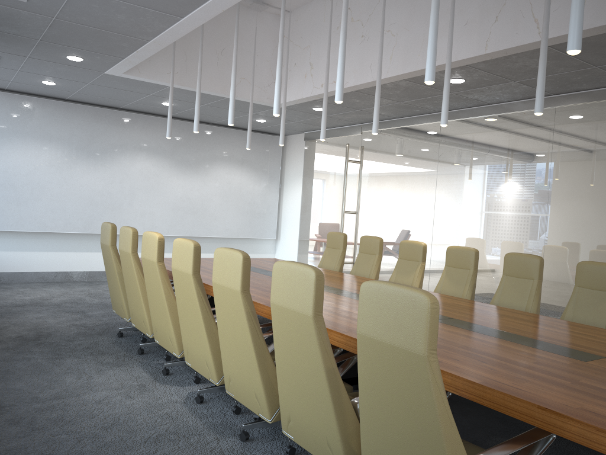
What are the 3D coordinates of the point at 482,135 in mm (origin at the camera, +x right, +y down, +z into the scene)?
(2777, -1427, 8141)

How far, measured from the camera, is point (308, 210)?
11.9 m

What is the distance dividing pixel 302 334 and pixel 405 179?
22.9 feet

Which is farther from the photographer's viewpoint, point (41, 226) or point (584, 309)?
point (41, 226)

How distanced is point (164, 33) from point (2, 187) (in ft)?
18.4

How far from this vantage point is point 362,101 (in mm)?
8343

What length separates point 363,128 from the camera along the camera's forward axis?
34.1ft

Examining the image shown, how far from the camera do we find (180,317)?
450cm

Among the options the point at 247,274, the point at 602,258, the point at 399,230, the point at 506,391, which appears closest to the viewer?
the point at 506,391

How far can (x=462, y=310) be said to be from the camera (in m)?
4.75

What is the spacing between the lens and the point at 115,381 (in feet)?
16.0

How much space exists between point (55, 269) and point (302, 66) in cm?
614

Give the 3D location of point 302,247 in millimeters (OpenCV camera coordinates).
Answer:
(-7, 467, 12007)

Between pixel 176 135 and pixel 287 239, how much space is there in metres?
3.52

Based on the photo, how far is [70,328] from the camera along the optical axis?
671 centimetres

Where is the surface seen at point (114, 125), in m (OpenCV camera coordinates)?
(-3.75, -2.03, 10.44)

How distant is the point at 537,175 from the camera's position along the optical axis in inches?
290

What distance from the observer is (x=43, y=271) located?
1006 centimetres

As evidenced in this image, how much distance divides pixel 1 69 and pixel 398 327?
795cm

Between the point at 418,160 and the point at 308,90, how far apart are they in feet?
7.79

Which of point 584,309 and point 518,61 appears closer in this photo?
point 584,309

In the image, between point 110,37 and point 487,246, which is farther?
point 487,246

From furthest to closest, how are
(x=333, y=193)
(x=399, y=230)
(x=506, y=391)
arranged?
1. (x=333, y=193)
2. (x=399, y=230)
3. (x=506, y=391)
